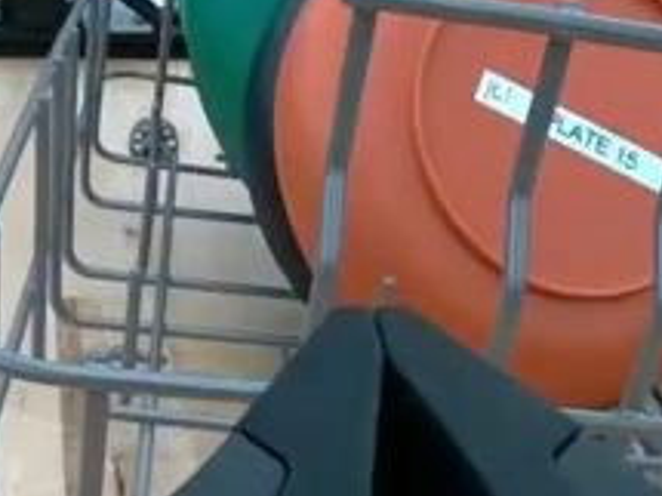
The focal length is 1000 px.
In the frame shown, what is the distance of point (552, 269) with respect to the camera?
0.318 m

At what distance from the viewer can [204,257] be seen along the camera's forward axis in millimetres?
447

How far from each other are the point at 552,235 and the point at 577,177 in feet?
0.067

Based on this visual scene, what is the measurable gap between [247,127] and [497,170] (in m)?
0.102

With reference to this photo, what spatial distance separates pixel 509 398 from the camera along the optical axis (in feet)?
0.267

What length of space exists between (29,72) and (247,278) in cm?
31.9

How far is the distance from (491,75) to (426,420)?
245 millimetres

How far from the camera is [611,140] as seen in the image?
0.320 metres

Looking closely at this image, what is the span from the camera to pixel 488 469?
0.228 feet

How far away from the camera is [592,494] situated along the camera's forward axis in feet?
0.217

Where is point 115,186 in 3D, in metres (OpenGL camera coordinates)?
(-0.115, 0.033, -0.522)

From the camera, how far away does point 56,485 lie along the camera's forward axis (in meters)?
0.333

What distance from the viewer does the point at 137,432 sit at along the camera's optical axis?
355 millimetres

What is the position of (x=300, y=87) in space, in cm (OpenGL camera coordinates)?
(-1.1, 5.3, -32.3)

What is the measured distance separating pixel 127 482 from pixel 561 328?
0.150 metres

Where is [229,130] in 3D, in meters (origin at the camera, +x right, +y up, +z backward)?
(-0.042, 0.048, -0.402)

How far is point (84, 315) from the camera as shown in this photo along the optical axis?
41.6cm
